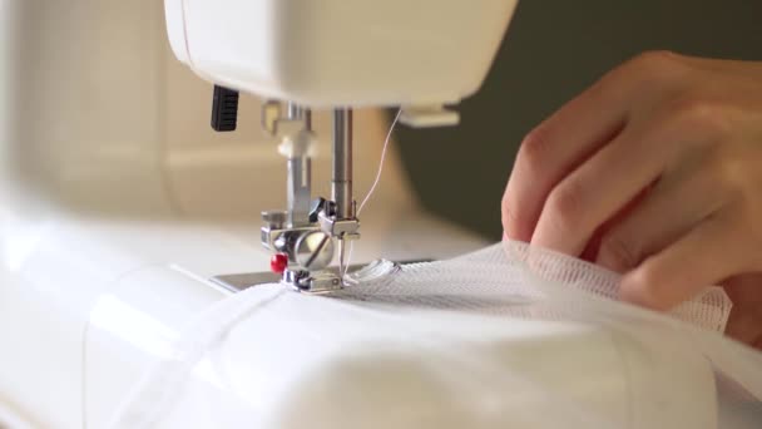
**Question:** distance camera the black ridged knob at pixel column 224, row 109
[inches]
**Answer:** 25.2 in

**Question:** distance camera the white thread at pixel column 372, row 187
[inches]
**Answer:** 27.3 in

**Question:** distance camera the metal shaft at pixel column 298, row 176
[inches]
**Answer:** 23.7 in

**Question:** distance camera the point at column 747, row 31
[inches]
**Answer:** 32.6 in

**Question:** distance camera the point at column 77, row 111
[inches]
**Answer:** 29.9 in

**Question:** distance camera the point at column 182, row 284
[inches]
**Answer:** 25.4 in

